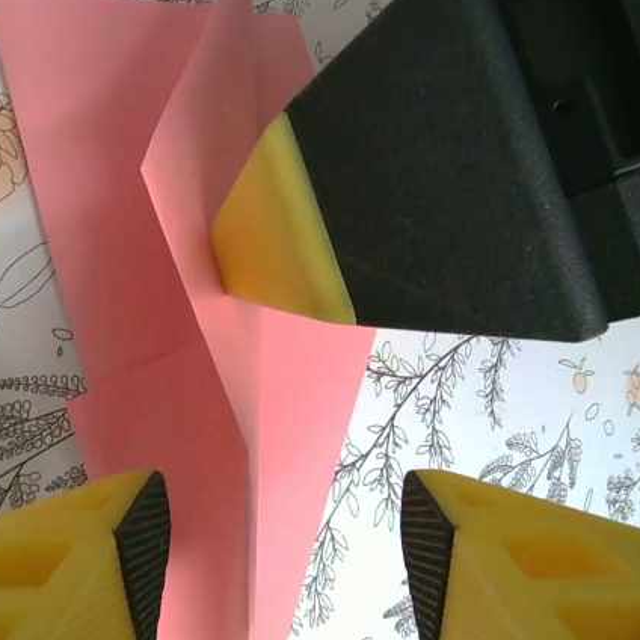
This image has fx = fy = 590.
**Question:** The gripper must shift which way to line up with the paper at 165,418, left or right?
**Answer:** The answer is left.

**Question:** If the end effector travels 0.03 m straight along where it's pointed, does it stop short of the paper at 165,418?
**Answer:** Yes.

